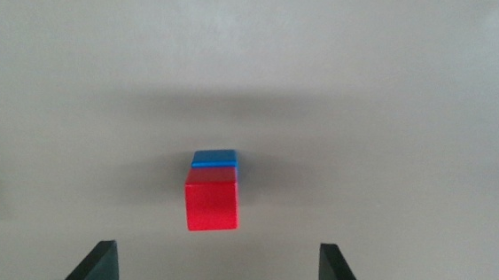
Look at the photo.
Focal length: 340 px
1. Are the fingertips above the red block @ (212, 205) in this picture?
No.
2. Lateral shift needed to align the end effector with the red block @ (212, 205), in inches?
From here, 0.7in to the left.
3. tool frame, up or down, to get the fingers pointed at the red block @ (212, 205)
It's down in the gripper's frame.
